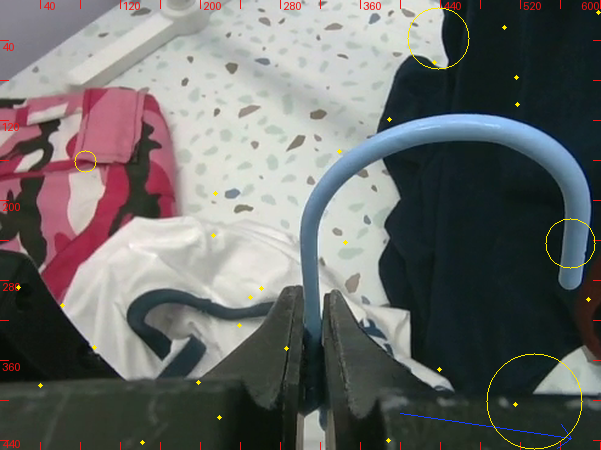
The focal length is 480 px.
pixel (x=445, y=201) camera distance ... 39.9 centimetres
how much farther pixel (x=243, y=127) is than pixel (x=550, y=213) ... 21.8 centimetres
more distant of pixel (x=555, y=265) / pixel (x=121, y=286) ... Pixel (x=121, y=286)
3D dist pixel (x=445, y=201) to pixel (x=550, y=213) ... 9.2 centimetres
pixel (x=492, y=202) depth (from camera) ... 37.7 centimetres
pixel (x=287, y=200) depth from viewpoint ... 48.8 centimetres
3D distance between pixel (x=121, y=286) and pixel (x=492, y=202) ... 30.0 centimetres
